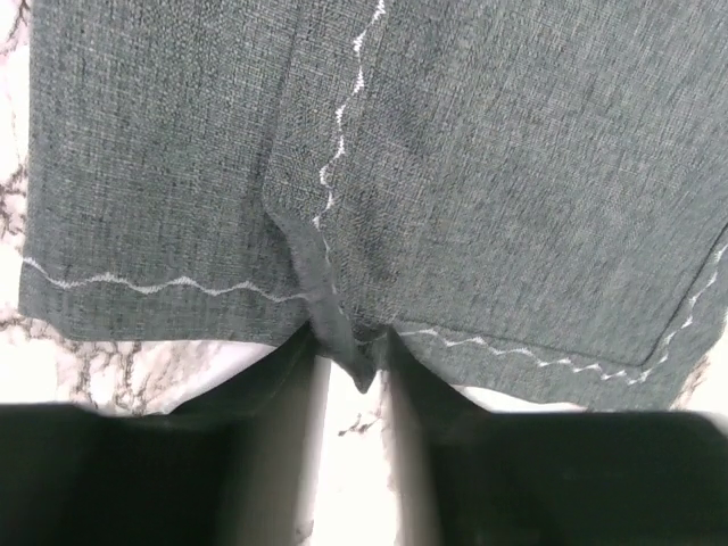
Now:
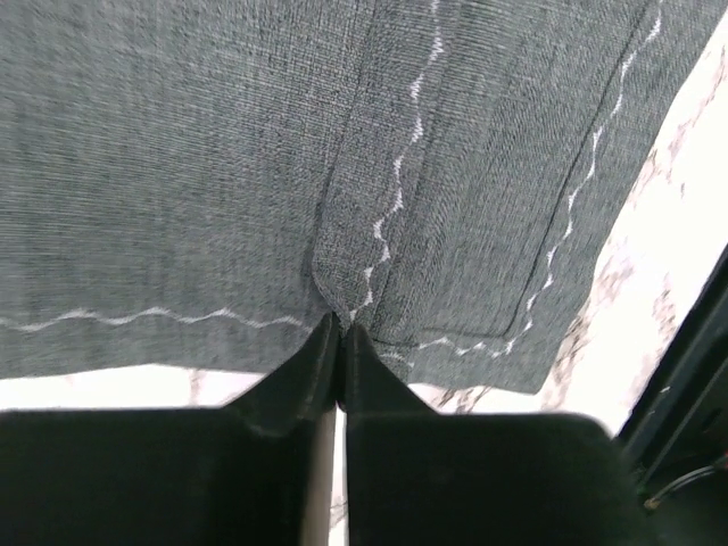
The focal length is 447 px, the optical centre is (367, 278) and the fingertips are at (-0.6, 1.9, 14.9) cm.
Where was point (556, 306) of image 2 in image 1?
[691, 344]
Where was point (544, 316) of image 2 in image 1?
[678, 352]
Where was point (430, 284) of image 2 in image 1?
[590, 314]
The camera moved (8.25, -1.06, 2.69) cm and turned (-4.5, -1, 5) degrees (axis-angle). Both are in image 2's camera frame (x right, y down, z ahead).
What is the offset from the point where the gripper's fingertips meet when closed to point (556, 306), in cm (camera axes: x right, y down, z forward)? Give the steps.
In image 1: (691, 344)
Lens distortion: small
Corrected for the turn = (691, 344) rotated by (4.5, 1, -5) degrees = (704, 280)
Shift in x = 704 - 556 = 148 px
Pixels from centre = 704 - 367 = 337 px
Depth = (focal length × move right - pixels from centre × move ahead) / shift = (447 × 8.25 - 337 × 2.69) / 148 = (3687.75 - 906.53) / 148 = 2781.22 / 148 = 18.8 cm
Right of the camera = (x - centre x) × depth / focal length = (556 - 367) × 18.8 / 447 = 7.9 cm
Down from the camera = (y - centre y) × depth / focal length = (306 - 278) × 18.8 / 447 = 1.2 cm
Offset = (right, down, depth) - fingertips = (7.9, 1.2, 18.8) - (-0.6, 1.9, 14.9) = (8.5, -0.7, 3.9) cm
Between the fingers? no
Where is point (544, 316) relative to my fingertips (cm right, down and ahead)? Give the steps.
In image 1: (678, 352)
Lens distortion: small
Corrected for the turn = (678, 352) rotated by (4.5, 1, -5) degrees = (691, 289)
Shift in x = 691 - 544 = 147 px
Pixels from centre = 691 - 367 = 324 px
Depth = (focal length × move right - pixels from centre × move ahead) / shift = (447 × 8.25 - 324 × 2.69) / 147 = (3687.75 - 871.56) / 147 = 2816.19 / 147 = 19.2 cm
Right of the camera = (x - centre x) × depth / focal length = (544 - 367) × 19.2 / 447 = 7.6 cm
Down from the camera = (y - centre y) × depth / focal length = (316 - 278) × 19.2 / 447 = 1.6 cm
Offset = (right, down, depth) - fingertips = (7.6, 1.6, 19.2) - (-0.6, 1.9, 14.9) = (8.2, -0.3, 4.3) cm
Between the fingers? no
